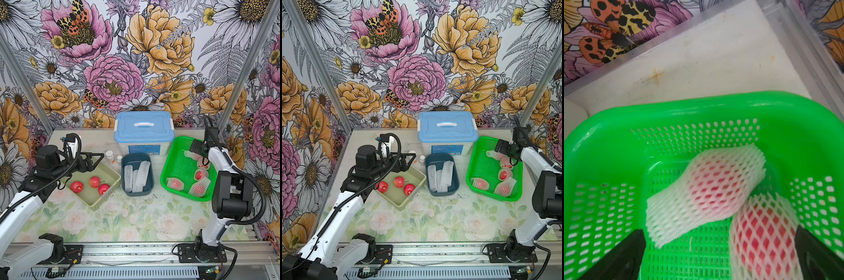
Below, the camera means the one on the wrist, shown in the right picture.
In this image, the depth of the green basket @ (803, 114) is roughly 12.6 centimetres.
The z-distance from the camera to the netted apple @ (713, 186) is 14.6 centimetres.
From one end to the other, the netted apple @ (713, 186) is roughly 13.6 centimetres.
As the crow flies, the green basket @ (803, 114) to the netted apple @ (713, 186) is 9.6 centimetres.
